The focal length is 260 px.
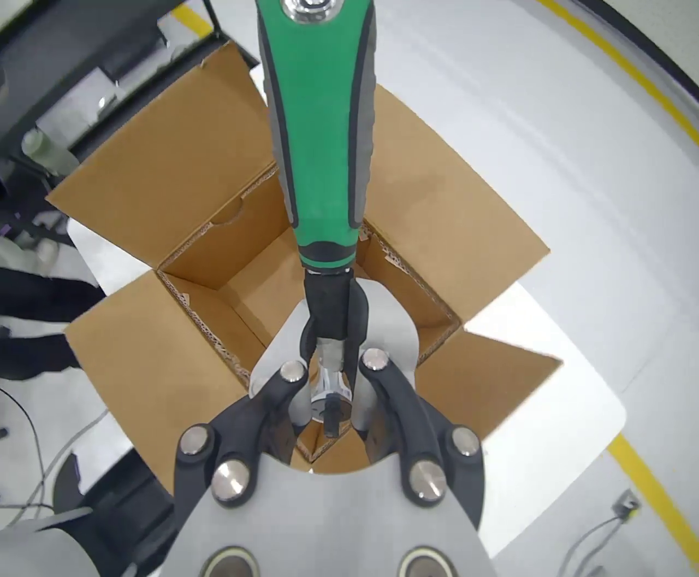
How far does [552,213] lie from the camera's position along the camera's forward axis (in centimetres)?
117.4

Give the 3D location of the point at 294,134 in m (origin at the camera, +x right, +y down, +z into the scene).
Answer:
(-0.013, -0.043, 0.073)

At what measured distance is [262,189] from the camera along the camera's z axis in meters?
0.334

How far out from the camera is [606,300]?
43.65 inches

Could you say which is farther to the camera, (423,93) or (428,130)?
(423,93)

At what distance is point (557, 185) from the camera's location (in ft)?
3.917

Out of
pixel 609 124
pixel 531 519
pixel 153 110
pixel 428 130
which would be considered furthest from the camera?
pixel 609 124

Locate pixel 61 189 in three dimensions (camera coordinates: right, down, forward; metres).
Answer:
(-0.247, -0.087, 0.217)

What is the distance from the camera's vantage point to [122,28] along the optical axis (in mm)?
444

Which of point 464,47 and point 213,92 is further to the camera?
point 464,47

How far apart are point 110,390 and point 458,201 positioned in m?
0.424

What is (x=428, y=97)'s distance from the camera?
1.280m

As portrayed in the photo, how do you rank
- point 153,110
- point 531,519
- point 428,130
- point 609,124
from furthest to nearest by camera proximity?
point 609,124
point 531,519
point 428,130
point 153,110

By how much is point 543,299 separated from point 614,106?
1204 millimetres

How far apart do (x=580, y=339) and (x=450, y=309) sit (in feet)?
3.970

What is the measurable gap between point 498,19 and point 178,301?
2165mm

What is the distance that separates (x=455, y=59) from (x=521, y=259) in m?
1.622

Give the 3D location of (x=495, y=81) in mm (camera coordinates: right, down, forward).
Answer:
(812, -1076, 1287)

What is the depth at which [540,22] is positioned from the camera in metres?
1.337

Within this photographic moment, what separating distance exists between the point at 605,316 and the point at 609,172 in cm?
72.7

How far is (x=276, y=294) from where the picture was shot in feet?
1.521

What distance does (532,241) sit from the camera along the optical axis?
0.279 m

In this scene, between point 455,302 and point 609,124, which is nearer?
point 455,302
